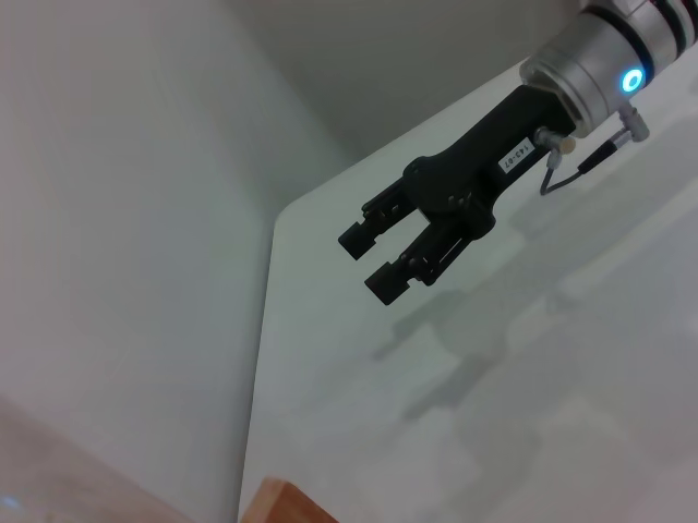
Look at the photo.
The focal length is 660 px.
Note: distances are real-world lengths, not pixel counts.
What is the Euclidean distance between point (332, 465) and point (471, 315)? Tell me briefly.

Estimated: 13.7 centimeters.

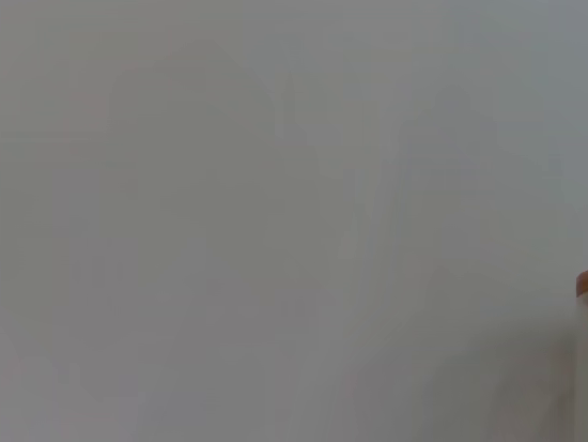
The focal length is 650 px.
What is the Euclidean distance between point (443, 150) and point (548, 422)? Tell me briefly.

Estimated: 21.2 centimeters.

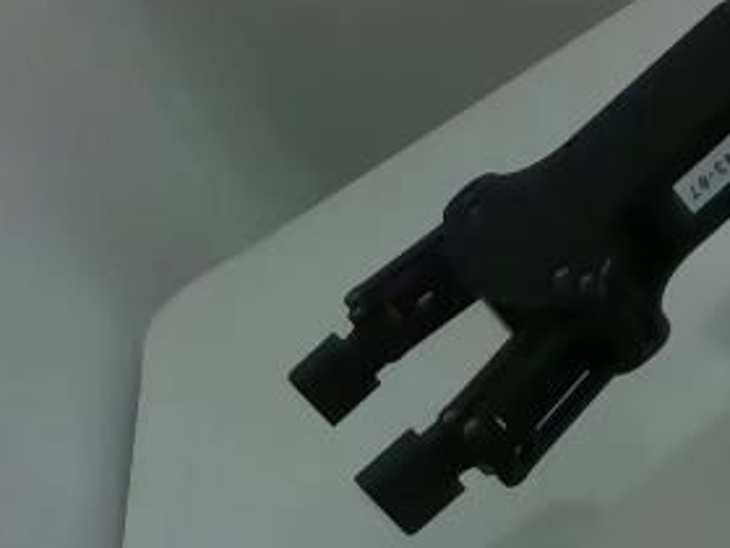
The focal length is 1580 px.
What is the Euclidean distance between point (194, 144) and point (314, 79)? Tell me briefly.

Estimated: 19.4 centimeters.

